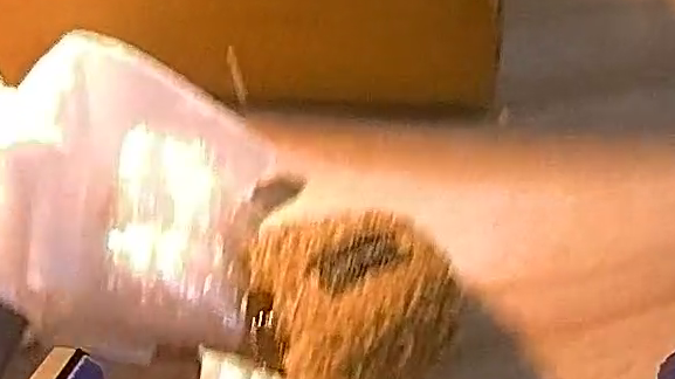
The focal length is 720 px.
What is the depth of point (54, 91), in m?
0.22
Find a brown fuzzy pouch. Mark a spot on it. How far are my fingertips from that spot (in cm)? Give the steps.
Where the fingertips would meet: at (386, 344), depth ≈ 12.9 cm
Brown fuzzy pouch: at (362, 295), depth ≈ 18.8 cm
Ahead = object depth - fingertip depth = 18.8 - 12.9 = 5.9 cm
Right of the fingertips ≈ -0.6 cm
Down from the fingertips ≈ 0.3 cm
Straight-line distance = sqrt(ahead^2 + right^2 + down^2) = sqrt(5.9^2 + (-0.6)^2 + 0.3^2) = 5.9 cm
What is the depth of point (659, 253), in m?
0.23
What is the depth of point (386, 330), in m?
0.18
